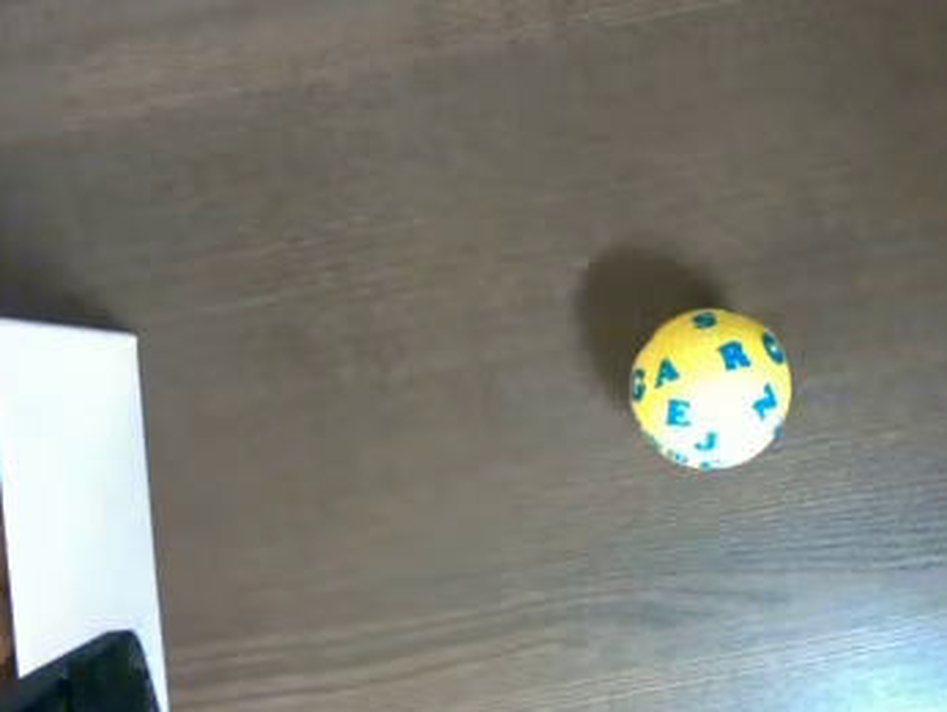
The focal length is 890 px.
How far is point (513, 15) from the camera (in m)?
0.410
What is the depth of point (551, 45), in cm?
41.0
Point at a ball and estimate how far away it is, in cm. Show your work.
Location: (712, 362)
Endpoints: (630, 390), (789, 390)
Size in pixels = 789 - 630 = 159 px
Actual size ~ 6.3 cm
Distance = focal length * actual size / size in pixels = 890 * 6.3 / 159 = 35.3 cm
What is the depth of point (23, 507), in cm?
30.4
